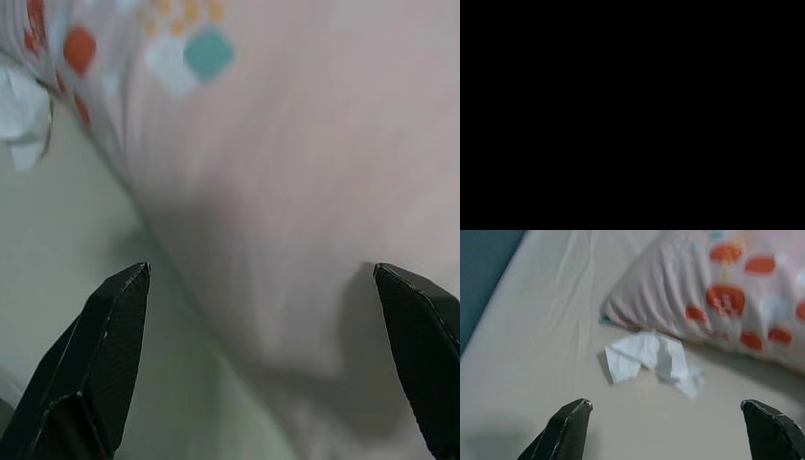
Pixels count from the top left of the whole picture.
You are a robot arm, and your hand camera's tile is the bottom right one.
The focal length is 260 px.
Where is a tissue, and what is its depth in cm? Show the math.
Position in the image: (651, 361)
Opposite edges: (604, 352), (700, 371)
Span in the image = sqrt((700 - 604)^2 + (371 - 352)^2) = 98 px
Actual span ≈ 13.2 cm
Distance = focal length * actual span / span in the image = 260 * 13.2 / 98 = 35.0 cm
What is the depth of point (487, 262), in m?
0.427
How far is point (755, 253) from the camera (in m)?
0.283
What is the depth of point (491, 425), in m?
0.332
